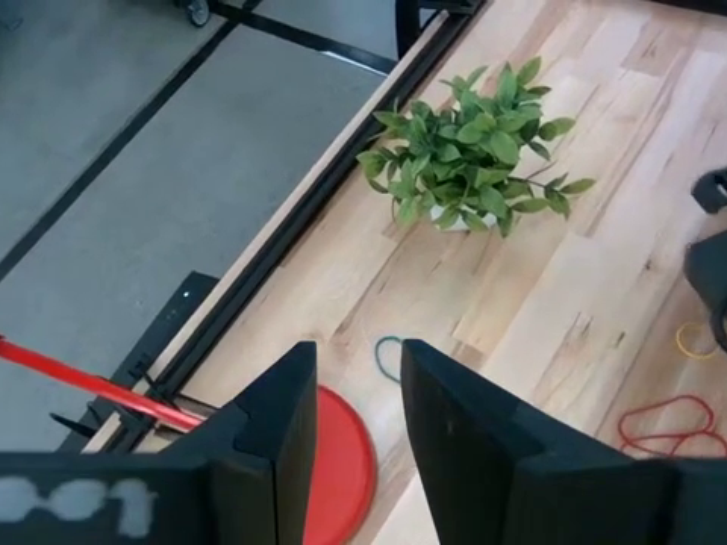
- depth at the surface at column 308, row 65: 74.5in
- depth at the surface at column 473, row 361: 17.6in
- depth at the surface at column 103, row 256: 64.4in
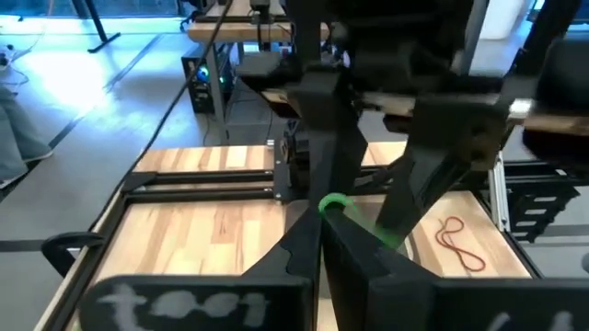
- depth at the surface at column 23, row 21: 168.6in
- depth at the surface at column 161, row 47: 160.2in
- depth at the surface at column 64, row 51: 154.3in
